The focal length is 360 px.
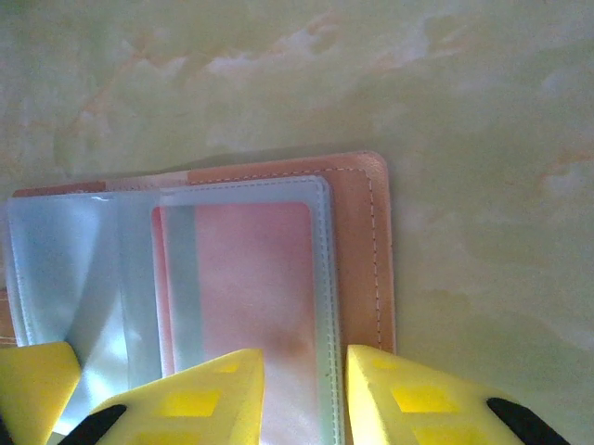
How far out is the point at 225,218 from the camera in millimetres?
105

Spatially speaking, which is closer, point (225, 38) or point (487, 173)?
point (487, 173)

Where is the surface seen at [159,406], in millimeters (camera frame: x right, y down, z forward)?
(-25, 33, 65)

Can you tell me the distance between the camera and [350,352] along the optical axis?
0.086 metres

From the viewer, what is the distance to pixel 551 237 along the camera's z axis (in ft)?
0.248

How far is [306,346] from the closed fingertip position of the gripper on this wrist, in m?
0.006

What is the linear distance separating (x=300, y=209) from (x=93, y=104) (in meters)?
0.095

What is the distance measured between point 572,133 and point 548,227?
0.065ft

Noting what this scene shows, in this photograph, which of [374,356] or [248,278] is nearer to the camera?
[374,356]

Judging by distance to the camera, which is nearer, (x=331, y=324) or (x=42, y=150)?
(x=331, y=324)

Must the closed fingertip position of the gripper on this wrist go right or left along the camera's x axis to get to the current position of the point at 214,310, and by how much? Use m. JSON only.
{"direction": "left", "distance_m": 0.027}

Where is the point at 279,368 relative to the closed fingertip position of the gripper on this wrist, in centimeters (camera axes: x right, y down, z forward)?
(-0.7, 0.5, 0.9)

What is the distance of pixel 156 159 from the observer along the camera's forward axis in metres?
0.122

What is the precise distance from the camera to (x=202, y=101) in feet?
0.367

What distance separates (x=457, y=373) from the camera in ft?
0.282

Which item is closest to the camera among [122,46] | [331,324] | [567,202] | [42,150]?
[567,202]

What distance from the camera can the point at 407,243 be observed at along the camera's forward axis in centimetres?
8.9

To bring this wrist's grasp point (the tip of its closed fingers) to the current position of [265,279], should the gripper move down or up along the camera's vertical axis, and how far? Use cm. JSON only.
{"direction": "up", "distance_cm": 2.1}

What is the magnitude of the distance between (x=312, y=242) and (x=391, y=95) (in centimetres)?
4.1

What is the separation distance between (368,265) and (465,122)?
4.0 cm

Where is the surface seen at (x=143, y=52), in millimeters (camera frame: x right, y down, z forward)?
(-53, -58, 121)

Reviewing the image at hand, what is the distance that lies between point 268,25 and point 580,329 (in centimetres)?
10.6

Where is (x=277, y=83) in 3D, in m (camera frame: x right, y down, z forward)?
(-0.006, -0.039, 0.100)

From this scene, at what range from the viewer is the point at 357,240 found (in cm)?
9.2

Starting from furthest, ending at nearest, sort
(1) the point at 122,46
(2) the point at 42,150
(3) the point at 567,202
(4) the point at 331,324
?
(2) the point at 42,150, (1) the point at 122,46, (4) the point at 331,324, (3) the point at 567,202

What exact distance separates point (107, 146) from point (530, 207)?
0.135 meters

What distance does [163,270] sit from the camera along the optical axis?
116 mm
